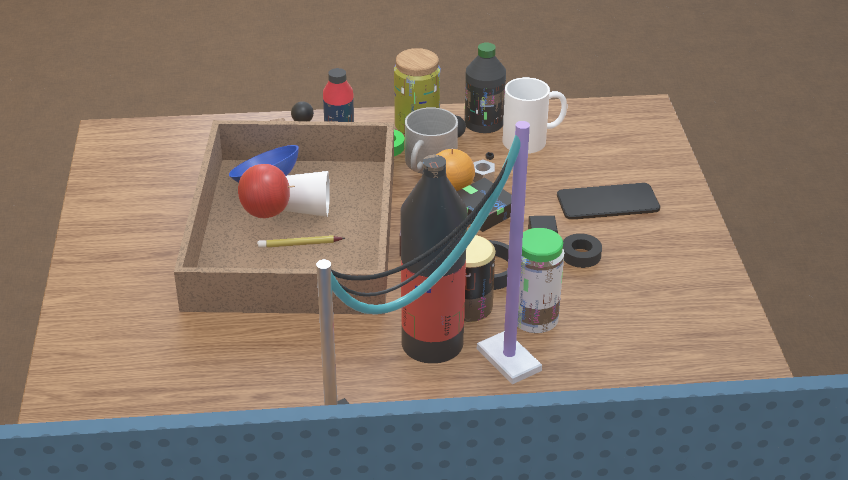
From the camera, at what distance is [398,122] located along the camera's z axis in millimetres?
2325

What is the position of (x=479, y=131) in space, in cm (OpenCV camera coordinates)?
(9.7, -18.9, 233.9)

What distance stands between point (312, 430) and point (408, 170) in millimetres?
925

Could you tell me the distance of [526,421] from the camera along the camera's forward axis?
1402 mm

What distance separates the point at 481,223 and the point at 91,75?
7.636 ft

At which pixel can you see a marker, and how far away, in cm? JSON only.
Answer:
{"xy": [298, 241], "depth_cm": 207.3}

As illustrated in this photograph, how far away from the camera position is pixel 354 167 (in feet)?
7.380

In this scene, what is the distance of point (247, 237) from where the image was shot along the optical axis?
2.096 metres

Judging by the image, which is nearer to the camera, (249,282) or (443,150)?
(249,282)

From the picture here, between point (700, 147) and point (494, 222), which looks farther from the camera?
point (700, 147)

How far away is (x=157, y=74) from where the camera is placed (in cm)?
374.8

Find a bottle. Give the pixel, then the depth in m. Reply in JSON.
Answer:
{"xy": [338, 98], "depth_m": 2.267}

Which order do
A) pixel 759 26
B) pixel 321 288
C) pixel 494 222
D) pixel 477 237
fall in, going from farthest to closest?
pixel 759 26, pixel 494 222, pixel 477 237, pixel 321 288

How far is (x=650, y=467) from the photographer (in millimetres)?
1463

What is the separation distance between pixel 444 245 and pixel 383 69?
6.850 feet

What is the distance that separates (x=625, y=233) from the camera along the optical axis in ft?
6.934

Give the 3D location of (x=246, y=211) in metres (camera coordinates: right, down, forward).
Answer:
(-0.284, -0.046, 2.150)

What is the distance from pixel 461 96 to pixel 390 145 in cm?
151.7

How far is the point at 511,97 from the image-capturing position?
223.7 cm
